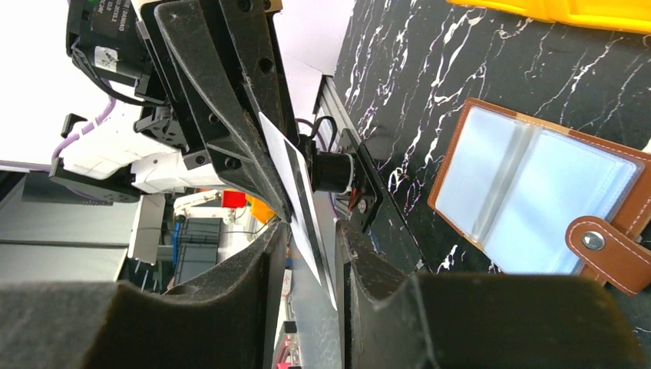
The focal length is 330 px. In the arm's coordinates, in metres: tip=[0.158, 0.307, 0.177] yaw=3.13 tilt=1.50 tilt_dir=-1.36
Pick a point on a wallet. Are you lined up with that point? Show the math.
Wallet: at (541, 191)
Where the gripper would land if it went straight down: (556, 252)
Offset right in the image ≈ 0.004 m
Offset up in the image ≈ 0.037 m
Image right, in the arm's axes = (cos(yaw), sin(yaw)) = (cos(3.13), sin(3.13)) = (-1.000, 0.012)
Image up, in the arm's axes = (-sin(yaw), cos(yaw)) = (-0.012, -1.000)
Move = offset right * image right + offset up * image up = 0.004 * (-1.000, 0.012) + 0.037 * (-0.012, -1.000) = (-0.004, -0.037) m
Goal = tip + move = (0.158, 0.307) + (-0.004, -0.037) = (0.154, 0.270) m
Distance to move = sqrt((-0.004)^2 + (-0.037)^2) = 0.037 m
Lined up (within 0.02 m)? 0.037 >= 0.02, so no
